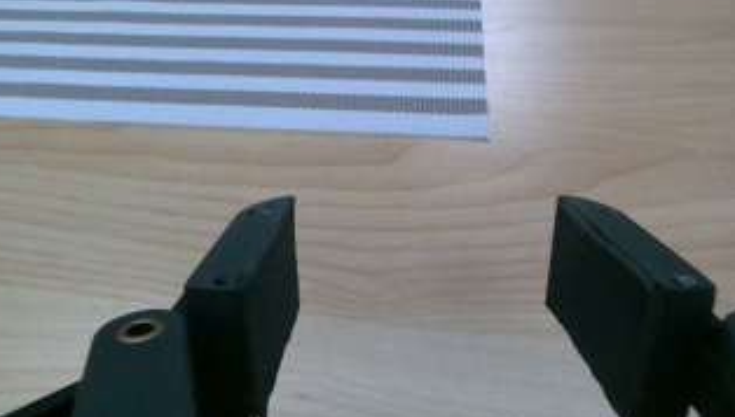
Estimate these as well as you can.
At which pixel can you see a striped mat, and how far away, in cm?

(181, 29), 28.8 cm

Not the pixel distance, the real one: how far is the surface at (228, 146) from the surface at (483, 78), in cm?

12.4

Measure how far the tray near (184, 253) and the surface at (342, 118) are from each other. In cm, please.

Can't see any tray

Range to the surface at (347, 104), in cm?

23.8

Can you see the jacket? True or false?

False

